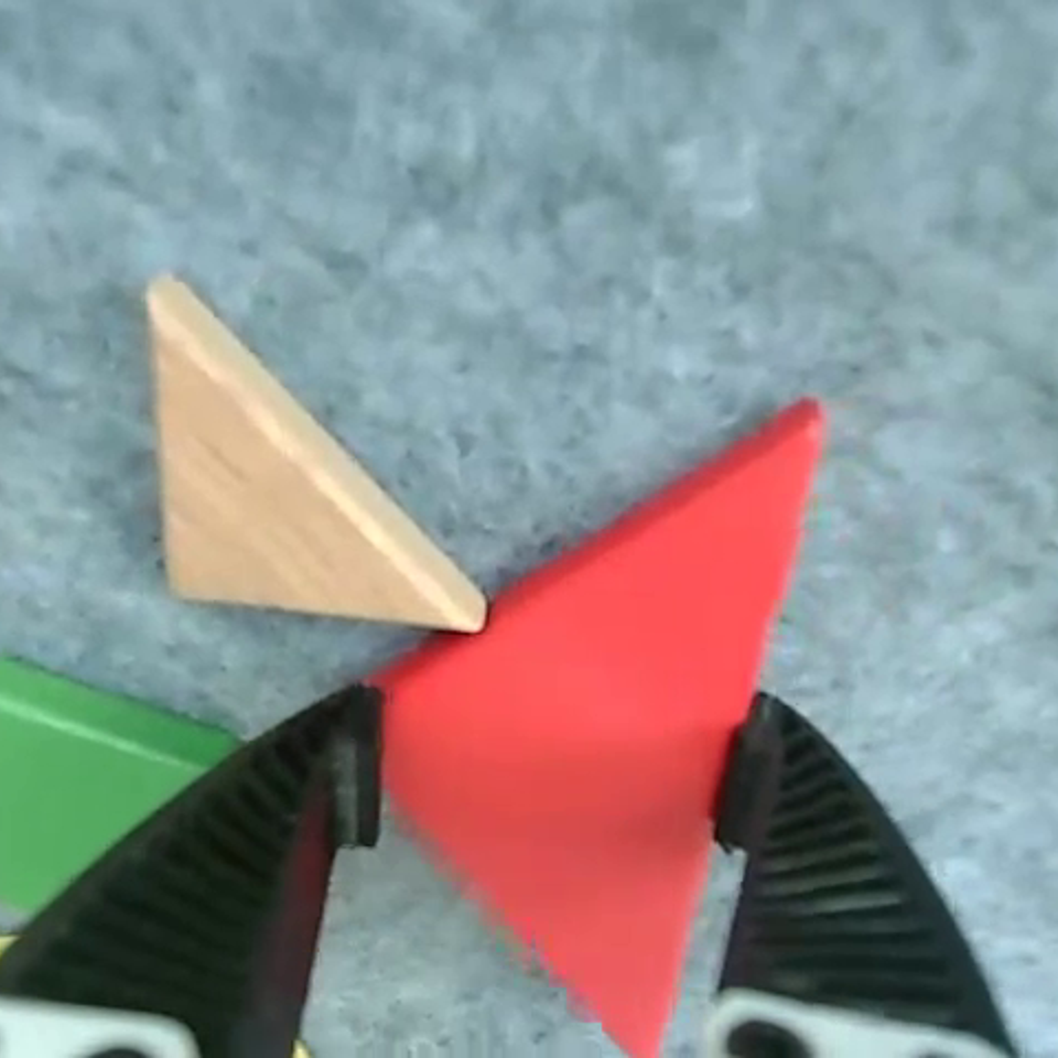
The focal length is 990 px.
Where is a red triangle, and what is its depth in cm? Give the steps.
Pixel: (560, 737)
Edges: (425, 647), (732, 730)
Size in the image = √((732 - 425)² + (730 - 647)²) = 318 px
True size ≈ 3.5 cm
Distance from the camera = focal length · true size / size in the image = 990 · 3.5 / 318 = 10.9 cm
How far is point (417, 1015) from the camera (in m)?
0.158
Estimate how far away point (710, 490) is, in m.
0.097
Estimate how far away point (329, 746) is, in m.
0.106
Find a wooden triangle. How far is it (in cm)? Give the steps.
Pixel: (276, 519)
Edges: (176, 591), (333, 439)
Size in the image = √((333 - 176)² + (591 - 439)²) = 219 px
True size ≈ 2.4 cm
Distance from the camera = focal length · true size / size in the image = 990 · 2.4 / 219 = 10.8 cm
